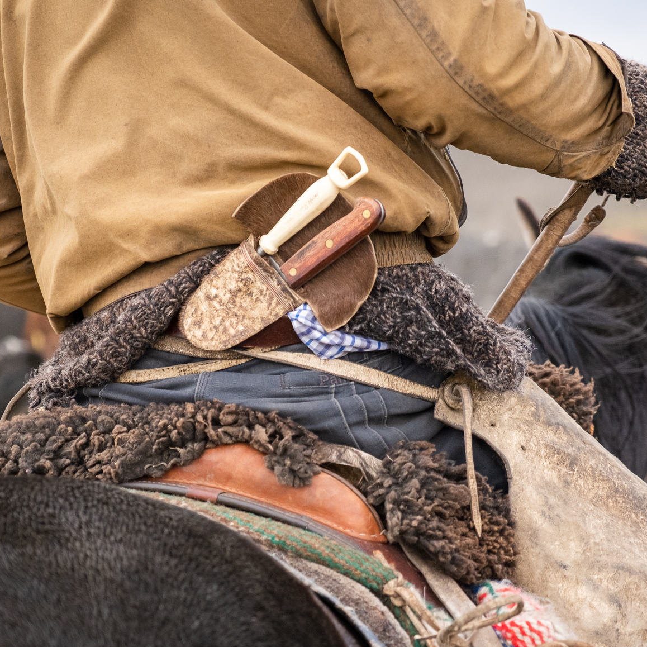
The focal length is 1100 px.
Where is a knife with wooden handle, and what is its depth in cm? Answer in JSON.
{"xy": [333, 241], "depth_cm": 97.8}
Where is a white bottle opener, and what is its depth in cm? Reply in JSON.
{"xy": [312, 203], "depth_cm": 97.6}
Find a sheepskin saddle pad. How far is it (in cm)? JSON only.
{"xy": [284, 451], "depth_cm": 97.2}
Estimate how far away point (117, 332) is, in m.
1.037
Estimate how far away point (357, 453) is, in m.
0.998
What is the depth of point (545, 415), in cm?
109.6
